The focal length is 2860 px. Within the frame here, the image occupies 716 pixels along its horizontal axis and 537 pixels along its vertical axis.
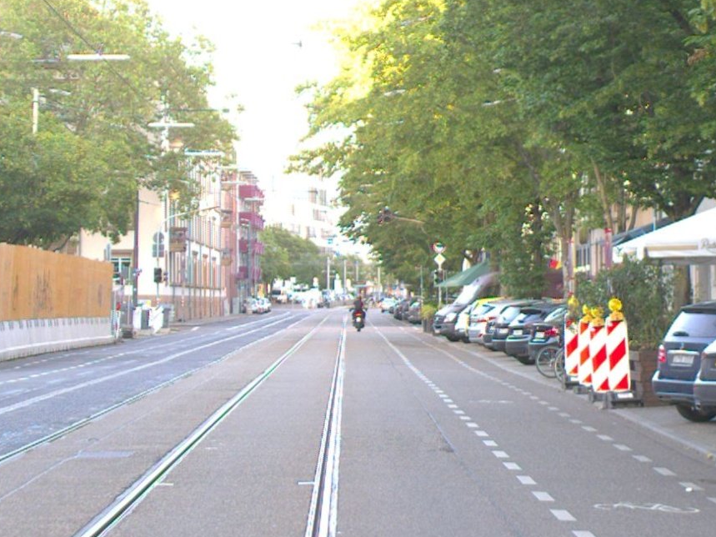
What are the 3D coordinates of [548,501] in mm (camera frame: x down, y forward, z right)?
(1745, 21514, 1433)

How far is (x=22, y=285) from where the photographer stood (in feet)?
236

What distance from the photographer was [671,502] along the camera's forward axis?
22.0 metres

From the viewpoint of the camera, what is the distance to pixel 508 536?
1832 centimetres

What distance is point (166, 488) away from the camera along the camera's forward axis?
22696 mm

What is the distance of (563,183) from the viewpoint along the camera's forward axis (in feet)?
260

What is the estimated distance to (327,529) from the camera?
1857 cm

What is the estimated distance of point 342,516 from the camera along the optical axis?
65.9 feet

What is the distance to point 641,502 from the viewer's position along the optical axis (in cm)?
2173

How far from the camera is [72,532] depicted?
1831 centimetres
